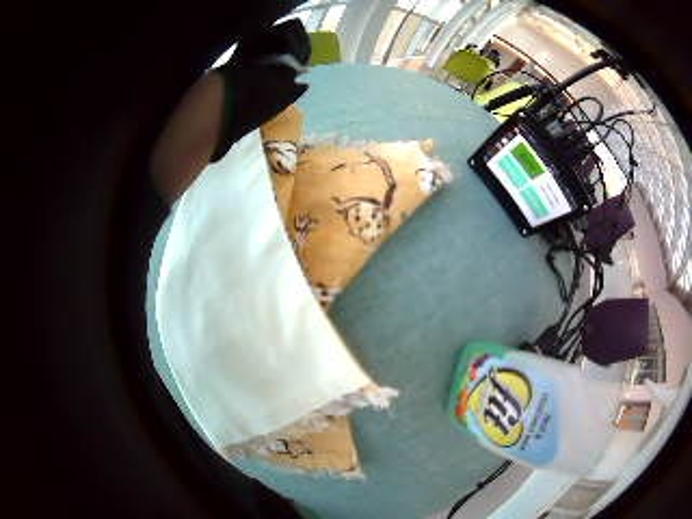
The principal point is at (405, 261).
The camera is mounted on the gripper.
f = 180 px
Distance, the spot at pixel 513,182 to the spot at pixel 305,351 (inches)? roughly 9.9 in
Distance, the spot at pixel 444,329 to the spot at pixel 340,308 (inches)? roughly 3.5 in
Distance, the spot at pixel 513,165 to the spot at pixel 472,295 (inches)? roughly 6.0 in
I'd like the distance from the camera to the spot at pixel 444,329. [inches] roughly 5.7 in
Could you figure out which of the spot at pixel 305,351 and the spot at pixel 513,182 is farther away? the spot at pixel 513,182
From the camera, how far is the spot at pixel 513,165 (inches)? roughly 6.2 in
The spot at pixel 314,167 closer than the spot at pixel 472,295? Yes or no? yes
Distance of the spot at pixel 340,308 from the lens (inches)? roughly 5.1 in
